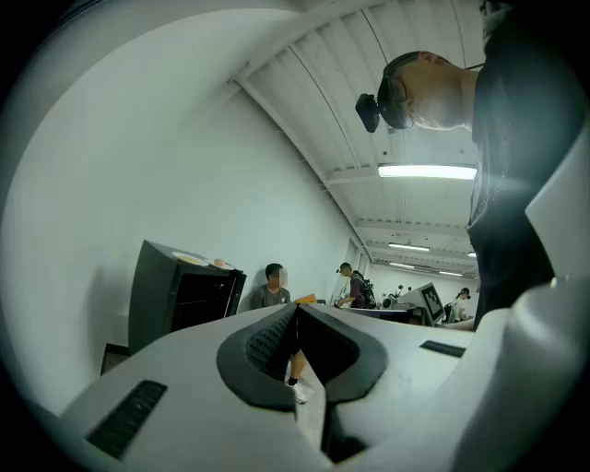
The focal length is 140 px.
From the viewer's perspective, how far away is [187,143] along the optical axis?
2.876ft

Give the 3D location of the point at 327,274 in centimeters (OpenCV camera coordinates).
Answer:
(69.1, 83.1, 288.5)

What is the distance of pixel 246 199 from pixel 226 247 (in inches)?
21.14

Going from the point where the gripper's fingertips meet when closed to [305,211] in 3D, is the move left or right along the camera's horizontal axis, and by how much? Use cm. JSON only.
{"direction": "right", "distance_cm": 15.1}

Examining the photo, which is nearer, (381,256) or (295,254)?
(295,254)

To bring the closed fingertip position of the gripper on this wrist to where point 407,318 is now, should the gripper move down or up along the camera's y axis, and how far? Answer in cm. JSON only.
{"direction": "down", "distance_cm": 6.6}

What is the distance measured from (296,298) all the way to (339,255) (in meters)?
1.636

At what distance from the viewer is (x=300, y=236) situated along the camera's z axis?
2095 mm

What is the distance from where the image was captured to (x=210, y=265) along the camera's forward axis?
57.2 cm

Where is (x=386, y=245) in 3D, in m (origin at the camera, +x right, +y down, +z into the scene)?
(2.952, 0.327, 4.037)

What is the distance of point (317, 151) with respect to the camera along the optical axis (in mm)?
1965

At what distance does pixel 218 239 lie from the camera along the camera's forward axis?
1.212 meters

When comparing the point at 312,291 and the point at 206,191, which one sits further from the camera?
the point at 312,291

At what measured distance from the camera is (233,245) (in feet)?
4.368

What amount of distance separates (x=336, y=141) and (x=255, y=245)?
5.778 ft

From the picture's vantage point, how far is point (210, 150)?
3.444 feet

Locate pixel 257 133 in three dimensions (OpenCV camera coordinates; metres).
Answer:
(-0.444, -1.205, 1.390)

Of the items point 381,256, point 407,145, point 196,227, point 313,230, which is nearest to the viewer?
point 196,227

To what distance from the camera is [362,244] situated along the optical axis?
450.8cm

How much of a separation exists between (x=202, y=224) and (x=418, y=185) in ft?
9.772

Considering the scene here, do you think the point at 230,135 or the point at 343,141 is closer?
the point at 230,135

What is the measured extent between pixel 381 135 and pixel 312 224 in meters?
1.625

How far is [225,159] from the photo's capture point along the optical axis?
3.842 ft

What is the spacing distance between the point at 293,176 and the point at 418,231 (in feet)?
9.760

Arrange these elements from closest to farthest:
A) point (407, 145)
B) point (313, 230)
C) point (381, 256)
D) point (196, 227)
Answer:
point (196, 227)
point (407, 145)
point (313, 230)
point (381, 256)

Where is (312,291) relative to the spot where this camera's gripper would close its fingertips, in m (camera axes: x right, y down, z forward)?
(0.301, 0.997, 2.372)

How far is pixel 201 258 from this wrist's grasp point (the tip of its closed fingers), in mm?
780
